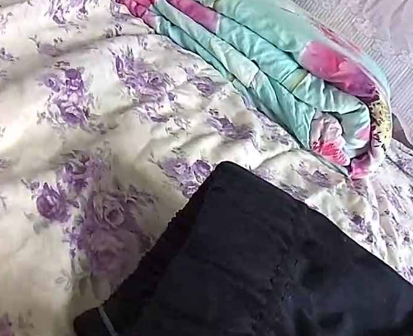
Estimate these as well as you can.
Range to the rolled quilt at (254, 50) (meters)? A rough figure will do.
0.42 metres.
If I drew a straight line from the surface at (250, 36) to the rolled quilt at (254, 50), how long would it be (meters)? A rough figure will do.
0.02 metres.
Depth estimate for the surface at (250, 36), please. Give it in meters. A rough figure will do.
0.43 metres.
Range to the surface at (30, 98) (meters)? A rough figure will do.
0.19 metres.
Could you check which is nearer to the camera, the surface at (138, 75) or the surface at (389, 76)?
The surface at (138, 75).
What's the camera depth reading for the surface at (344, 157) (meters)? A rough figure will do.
0.40 metres.
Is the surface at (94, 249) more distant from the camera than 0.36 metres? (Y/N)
N.
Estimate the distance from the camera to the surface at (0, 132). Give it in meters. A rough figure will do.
0.16 metres.
